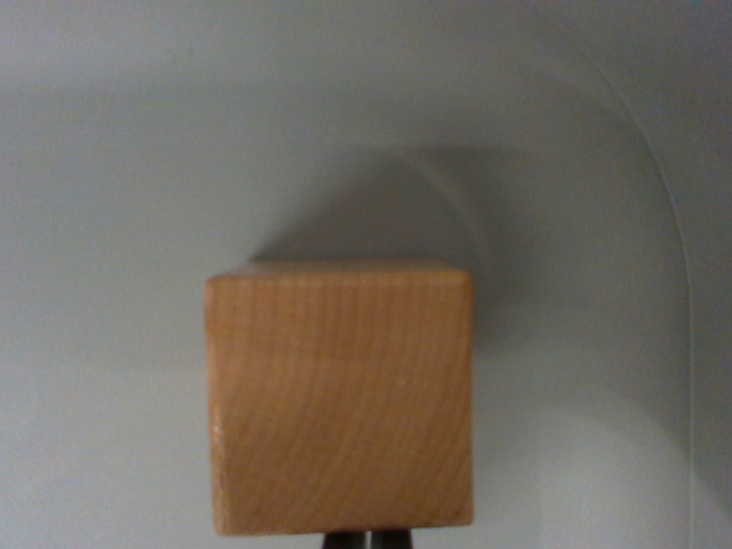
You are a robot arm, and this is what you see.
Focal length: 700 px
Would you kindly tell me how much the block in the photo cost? I'm afraid I can't tell its price from a photo.
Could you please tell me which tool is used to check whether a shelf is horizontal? A spirit level.
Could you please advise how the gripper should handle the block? Please grip it squarely on two opposite flat sides, with gentle, even pressure.
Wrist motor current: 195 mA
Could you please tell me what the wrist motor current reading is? The wrist motor current reading is 195 mA.
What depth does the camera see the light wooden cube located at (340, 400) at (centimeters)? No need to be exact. approximately 11cm
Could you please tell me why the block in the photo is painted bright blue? It isn't blue; it's orange-brown.
